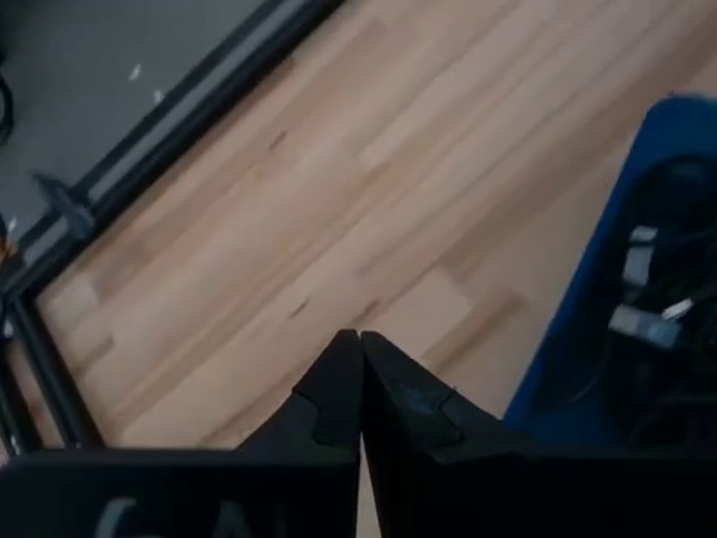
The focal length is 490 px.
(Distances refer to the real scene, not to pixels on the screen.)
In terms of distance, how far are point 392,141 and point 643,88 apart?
0.19m

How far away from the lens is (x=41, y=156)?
1.68m

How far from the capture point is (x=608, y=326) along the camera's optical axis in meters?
0.30

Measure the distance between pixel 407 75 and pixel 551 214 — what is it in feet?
0.57

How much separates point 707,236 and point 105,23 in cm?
211.5

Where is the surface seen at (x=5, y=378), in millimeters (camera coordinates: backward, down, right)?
(-425, 103, -333)

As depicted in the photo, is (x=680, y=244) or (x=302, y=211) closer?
(x=680, y=244)

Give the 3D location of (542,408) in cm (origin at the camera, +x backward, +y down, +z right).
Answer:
(-31.5, 8.9, 11.6)

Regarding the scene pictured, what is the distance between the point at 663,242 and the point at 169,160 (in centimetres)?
40.6

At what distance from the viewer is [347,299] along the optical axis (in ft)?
1.26

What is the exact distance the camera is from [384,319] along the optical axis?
14.63 inches

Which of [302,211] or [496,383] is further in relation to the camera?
[302,211]

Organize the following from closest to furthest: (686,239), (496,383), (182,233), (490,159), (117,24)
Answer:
1. (686,239)
2. (496,383)
3. (490,159)
4. (182,233)
5. (117,24)

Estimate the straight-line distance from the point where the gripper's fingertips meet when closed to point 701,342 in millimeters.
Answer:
235

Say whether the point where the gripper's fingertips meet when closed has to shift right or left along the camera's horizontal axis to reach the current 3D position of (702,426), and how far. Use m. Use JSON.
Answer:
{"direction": "right", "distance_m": 0.177}

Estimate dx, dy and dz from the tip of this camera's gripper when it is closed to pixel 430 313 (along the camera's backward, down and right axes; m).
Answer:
(-0.255, 0.013, 0.052)

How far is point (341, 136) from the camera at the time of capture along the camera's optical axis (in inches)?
16.66

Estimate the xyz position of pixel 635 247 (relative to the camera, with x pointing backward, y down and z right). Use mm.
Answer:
(-309, -13, 168)

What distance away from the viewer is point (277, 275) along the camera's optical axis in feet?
1.32

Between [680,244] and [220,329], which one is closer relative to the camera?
[680,244]

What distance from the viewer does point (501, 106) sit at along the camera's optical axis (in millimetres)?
395

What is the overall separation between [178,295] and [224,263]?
5.2cm

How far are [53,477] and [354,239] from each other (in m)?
0.36

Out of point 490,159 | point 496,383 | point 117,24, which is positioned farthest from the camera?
point 117,24

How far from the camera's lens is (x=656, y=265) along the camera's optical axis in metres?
0.30

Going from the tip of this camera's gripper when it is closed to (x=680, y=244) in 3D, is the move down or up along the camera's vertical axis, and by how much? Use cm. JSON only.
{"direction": "up", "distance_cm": 3.5}

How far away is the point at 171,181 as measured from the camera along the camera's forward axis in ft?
1.50
